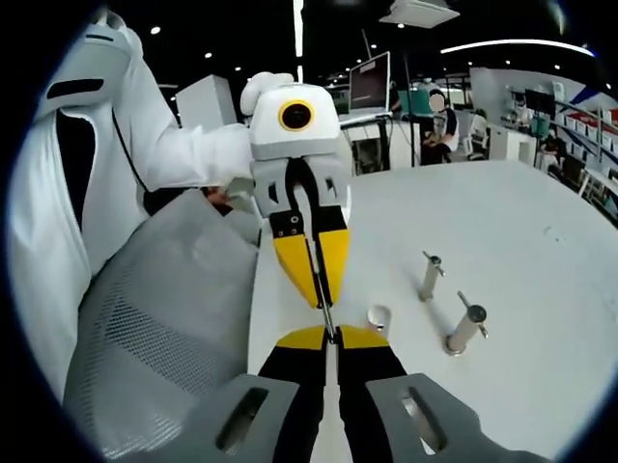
Quick one: the spot at pixel [263, 83] nearer the lens than the spot at pixel [218, 116]? Write 1 for yes and 0 for no.
=> 1
Identify whichever of the spot at pixel [436, 163] and the bare metal pin at [378, 314] lies farther from the camera.
=> Looks like the spot at pixel [436, 163].
I want the one farther from the camera, the spot at pixel [449, 253] or the spot at pixel [484, 135].
=> The spot at pixel [484, 135] is further away.
What's the camera's distance to the spot at pixel [454, 127]? Use centimetres.
=> About 175.4 centimetres from the camera.
Distance of the bare metal pin at [378, 314] relative to the spot at pixel [263, 83]? Use centimetres.
=> Roughly 21.7 centimetres in a straight line.
